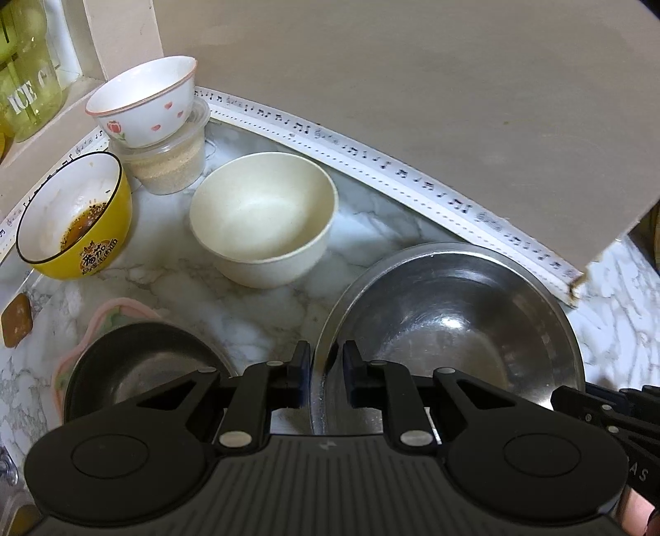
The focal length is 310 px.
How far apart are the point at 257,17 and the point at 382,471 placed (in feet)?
0.94

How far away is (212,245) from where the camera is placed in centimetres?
24.6

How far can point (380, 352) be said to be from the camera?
0.645 ft

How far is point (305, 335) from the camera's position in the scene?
0.770ft

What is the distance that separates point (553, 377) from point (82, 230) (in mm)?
438

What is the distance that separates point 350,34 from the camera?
16.2 centimetres

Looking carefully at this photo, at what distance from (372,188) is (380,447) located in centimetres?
22.0

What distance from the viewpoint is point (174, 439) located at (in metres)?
0.06

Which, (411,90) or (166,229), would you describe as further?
(166,229)

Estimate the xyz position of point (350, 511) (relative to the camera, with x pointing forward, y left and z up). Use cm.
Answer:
(4.0, -0.4, -3.9)

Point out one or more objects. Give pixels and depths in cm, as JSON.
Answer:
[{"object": "cream bowl", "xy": [265, 219], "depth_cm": 28.5}]

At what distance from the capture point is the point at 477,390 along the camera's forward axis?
81 mm

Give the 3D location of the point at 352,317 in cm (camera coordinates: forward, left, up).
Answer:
(17.0, -1.4, -2.4)

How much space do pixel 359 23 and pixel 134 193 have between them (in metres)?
0.29

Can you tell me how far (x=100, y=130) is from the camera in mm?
253

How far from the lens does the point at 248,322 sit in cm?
23.7

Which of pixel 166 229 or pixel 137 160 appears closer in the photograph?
pixel 137 160
